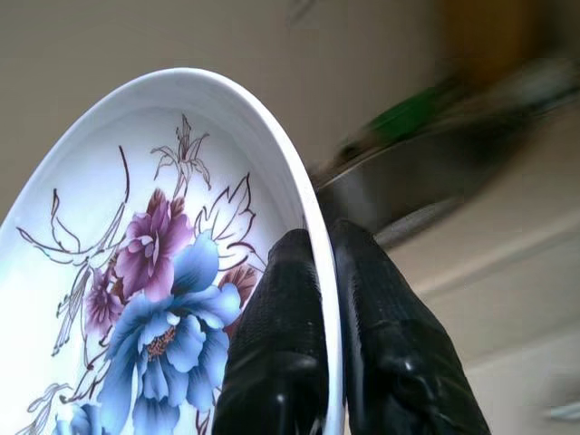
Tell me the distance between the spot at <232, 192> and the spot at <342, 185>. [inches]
About 23.5 inches

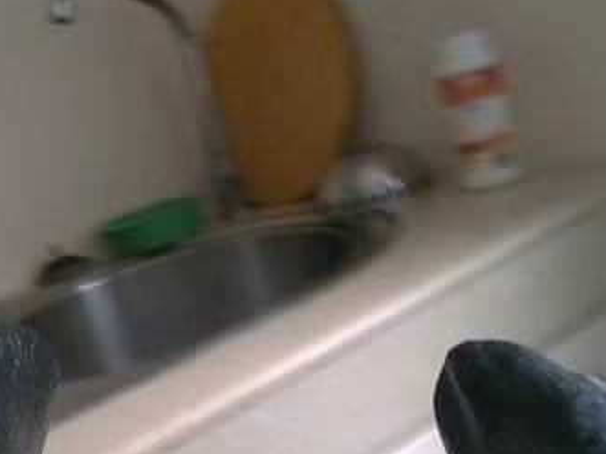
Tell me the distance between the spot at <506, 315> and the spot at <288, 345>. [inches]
About 5.9 inches

